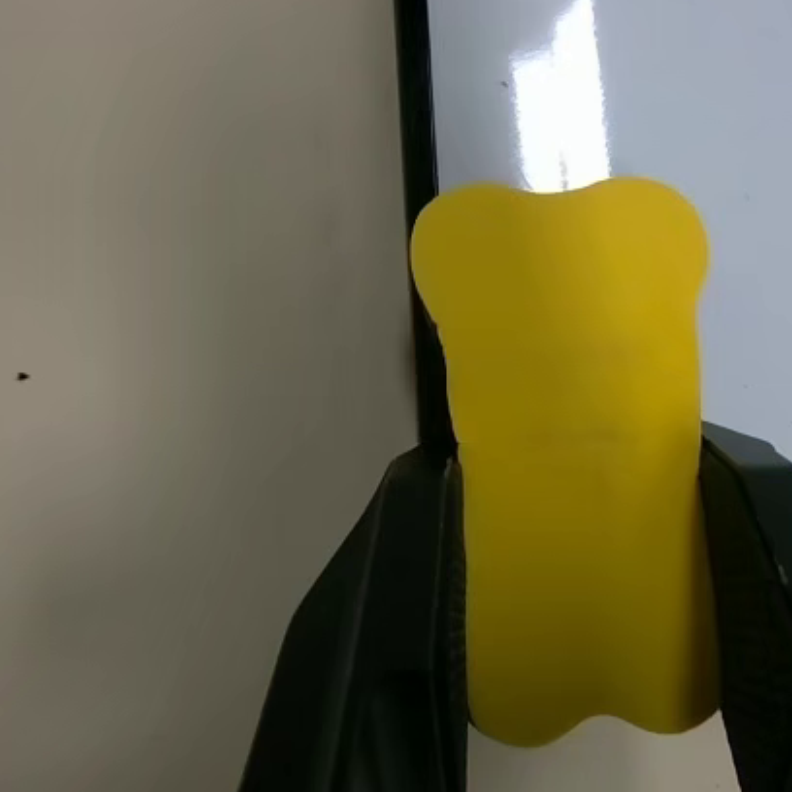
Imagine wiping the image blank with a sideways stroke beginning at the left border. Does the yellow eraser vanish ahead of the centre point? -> No
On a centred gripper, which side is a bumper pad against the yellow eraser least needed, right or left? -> Left
